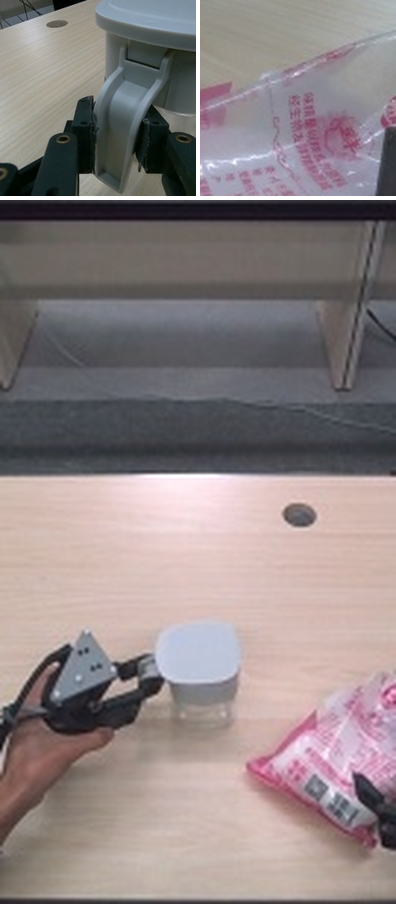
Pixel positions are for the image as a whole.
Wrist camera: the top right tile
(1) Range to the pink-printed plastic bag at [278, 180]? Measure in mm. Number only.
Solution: 146
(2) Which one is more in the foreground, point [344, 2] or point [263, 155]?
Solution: point [263, 155]
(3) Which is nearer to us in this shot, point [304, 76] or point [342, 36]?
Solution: point [304, 76]
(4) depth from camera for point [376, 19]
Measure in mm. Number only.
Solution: 336
